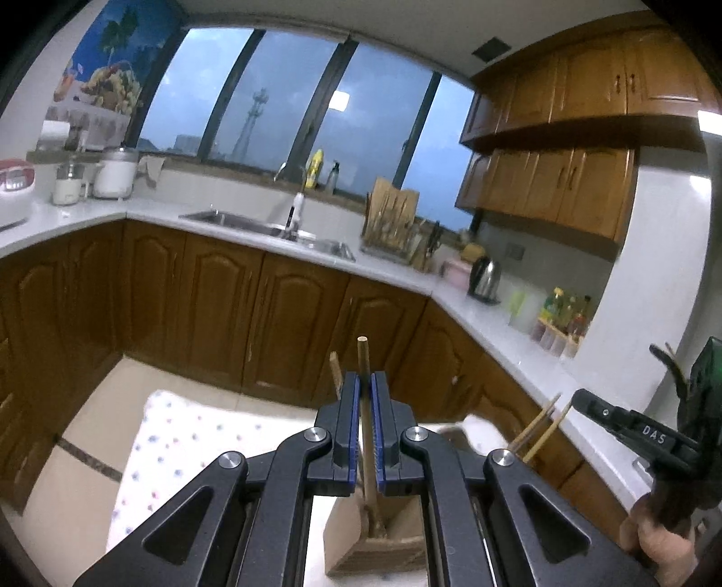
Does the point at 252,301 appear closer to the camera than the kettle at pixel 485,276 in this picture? Yes
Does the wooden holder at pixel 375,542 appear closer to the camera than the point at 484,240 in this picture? Yes
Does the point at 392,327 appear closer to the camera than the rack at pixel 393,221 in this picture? Yes
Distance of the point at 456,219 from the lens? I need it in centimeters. 180.3
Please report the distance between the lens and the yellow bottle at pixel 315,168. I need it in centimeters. 138.5
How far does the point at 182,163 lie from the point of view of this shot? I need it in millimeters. 1221
